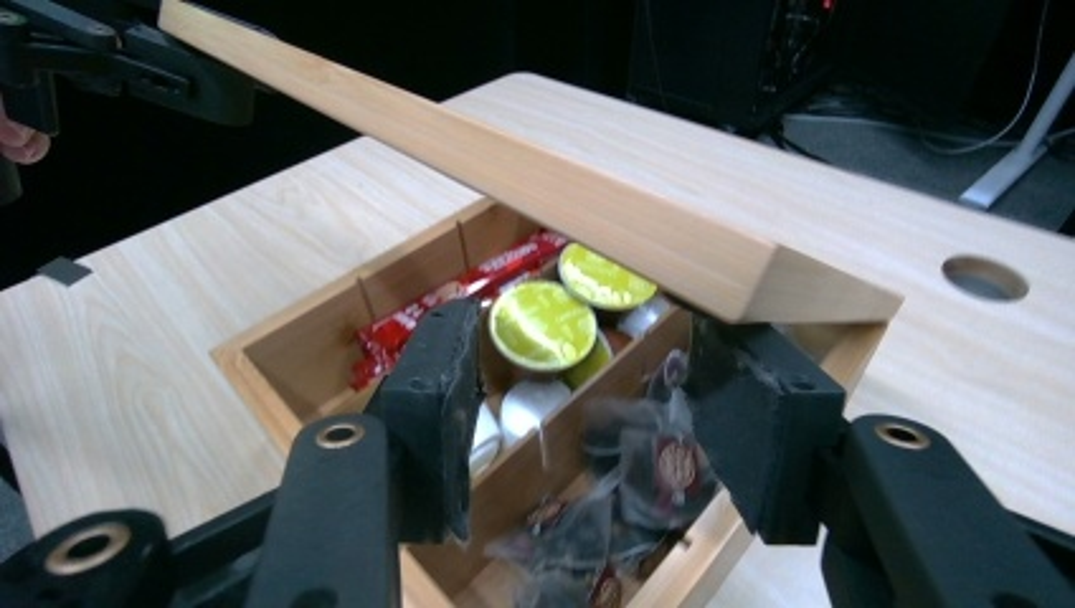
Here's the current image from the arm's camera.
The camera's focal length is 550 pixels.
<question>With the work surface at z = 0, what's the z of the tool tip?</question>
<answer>~0.181m</answer>
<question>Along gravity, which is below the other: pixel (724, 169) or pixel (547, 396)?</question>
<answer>Pixel (724, 169)</answer>
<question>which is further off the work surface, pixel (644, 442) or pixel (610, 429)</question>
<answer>Pixel (644, 442)</answer>
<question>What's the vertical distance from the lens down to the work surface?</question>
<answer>~0.263m</answer>
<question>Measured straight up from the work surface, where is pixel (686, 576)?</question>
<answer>~0.076m</answer>
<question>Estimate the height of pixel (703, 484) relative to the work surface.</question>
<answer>~0.063m</answer>
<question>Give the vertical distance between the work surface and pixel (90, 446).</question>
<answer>~0.000m</answer>
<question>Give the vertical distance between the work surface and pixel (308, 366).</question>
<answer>~0.042m</answer>
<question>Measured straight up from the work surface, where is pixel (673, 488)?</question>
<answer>~0.068m</answer>
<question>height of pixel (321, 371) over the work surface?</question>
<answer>~0.034m</answer>
